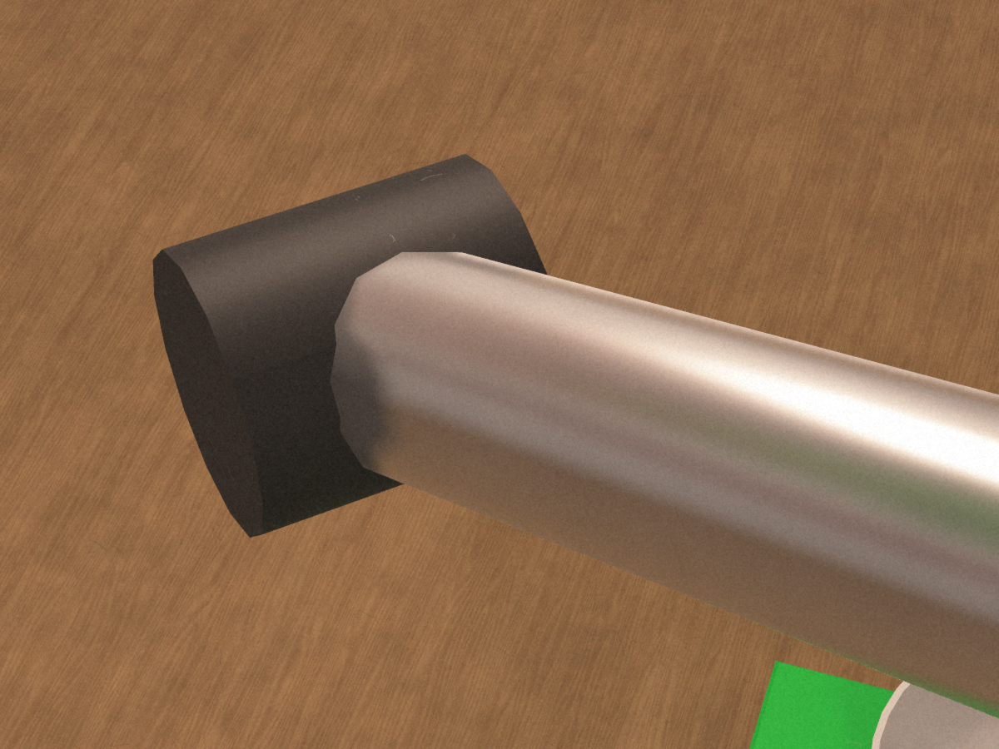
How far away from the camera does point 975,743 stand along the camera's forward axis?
1.034 meters

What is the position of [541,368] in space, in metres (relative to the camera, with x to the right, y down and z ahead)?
(0.010, -0.001, 0.556)

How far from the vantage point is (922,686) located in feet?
1.578

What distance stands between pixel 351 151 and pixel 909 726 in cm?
155.6

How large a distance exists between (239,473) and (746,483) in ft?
0.594

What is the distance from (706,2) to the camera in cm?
265.4

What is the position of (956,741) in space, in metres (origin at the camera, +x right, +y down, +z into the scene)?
(0.196, 0.158, 1.030)

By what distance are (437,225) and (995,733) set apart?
1.656 ft

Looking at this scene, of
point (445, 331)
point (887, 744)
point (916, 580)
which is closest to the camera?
point (916, 580)

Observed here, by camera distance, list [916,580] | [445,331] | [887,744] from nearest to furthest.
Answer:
[916,580], [445,331], [887,744]

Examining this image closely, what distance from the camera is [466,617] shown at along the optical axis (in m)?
2.077

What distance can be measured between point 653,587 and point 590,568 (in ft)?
0.193

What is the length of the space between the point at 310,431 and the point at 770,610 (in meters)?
0.154

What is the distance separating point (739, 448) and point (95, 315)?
6.145 feet

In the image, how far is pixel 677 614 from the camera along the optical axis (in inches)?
81.90

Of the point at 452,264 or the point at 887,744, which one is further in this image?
the point at 887,744

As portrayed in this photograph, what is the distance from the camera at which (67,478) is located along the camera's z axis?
85.95 inches

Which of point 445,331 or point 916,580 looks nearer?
point 916,580

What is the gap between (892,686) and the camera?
6.659 ft

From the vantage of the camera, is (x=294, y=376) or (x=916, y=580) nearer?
(x=916, y=580)

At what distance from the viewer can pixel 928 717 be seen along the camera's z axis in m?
1.019

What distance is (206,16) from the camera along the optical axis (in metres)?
2.634

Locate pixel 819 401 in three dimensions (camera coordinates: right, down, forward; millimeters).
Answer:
(67, 6, 500)
